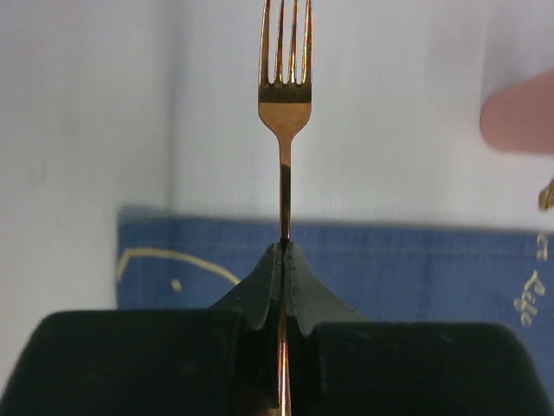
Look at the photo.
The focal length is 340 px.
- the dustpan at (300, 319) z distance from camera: Not in this picture.
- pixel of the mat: (415, 269)
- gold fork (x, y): (285, 95)
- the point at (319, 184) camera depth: 28 centimetres.
